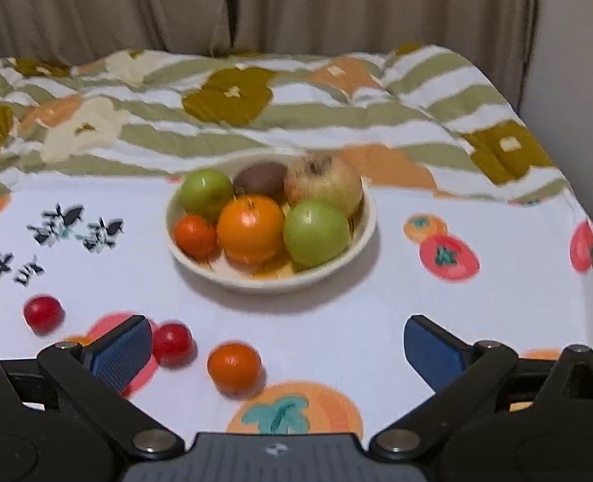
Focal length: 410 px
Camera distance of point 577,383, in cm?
7.5 cm
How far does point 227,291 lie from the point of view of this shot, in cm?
34.7 cm
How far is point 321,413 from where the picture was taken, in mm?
266 mm
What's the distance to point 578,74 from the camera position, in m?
0.894 m
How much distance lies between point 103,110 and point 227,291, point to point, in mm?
883 mm
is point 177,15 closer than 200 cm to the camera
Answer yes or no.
yes
